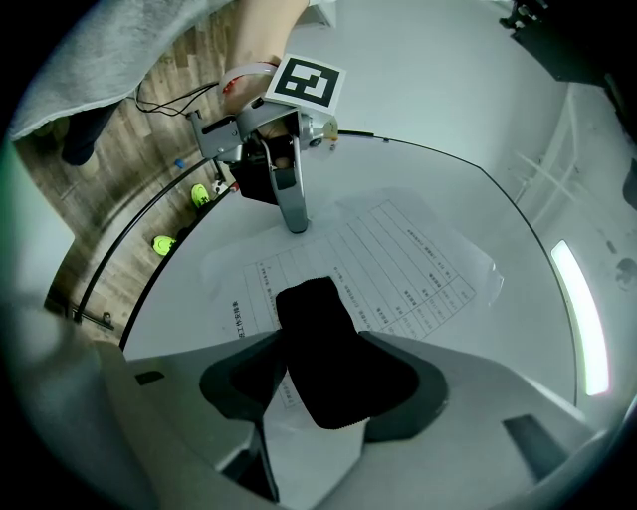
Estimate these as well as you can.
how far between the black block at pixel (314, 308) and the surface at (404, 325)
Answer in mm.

I'd say 92 millimetres.

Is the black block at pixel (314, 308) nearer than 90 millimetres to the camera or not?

No

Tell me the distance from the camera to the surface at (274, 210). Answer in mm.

Close to 252 millimetres.

